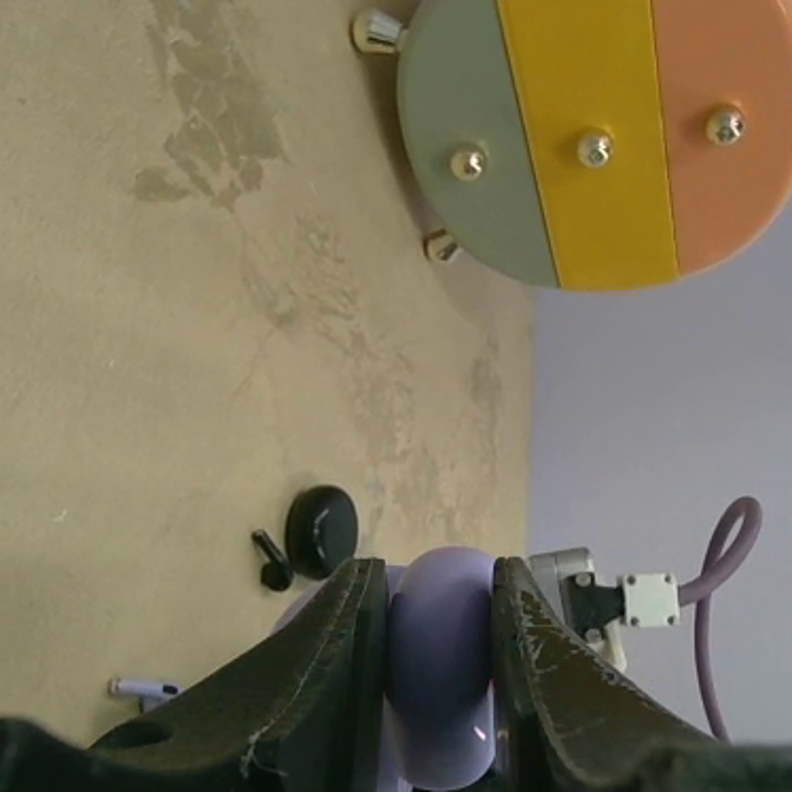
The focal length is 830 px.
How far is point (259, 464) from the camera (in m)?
0.387
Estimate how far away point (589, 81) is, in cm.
45.8
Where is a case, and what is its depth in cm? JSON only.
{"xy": [441, 663], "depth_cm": 13.2}
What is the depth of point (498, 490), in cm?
74.9
